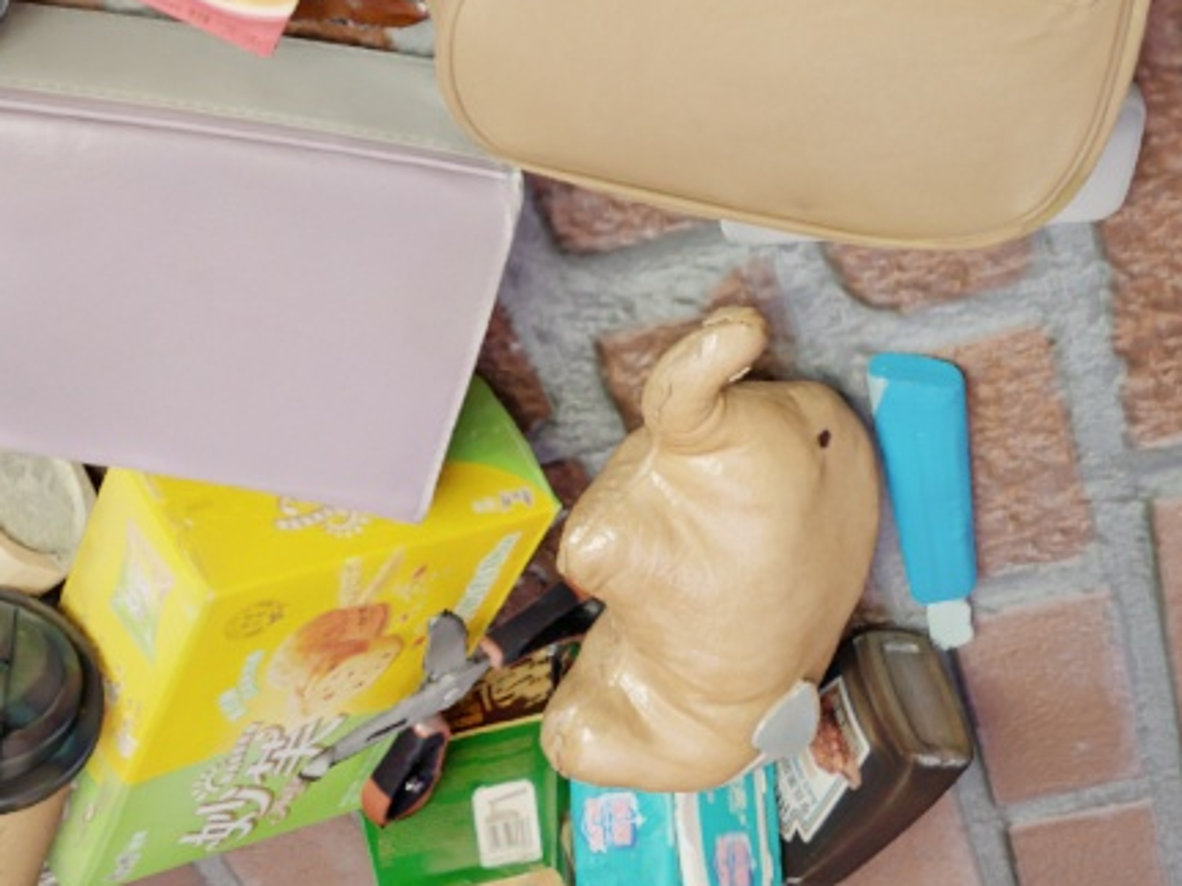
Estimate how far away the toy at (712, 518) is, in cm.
93.0
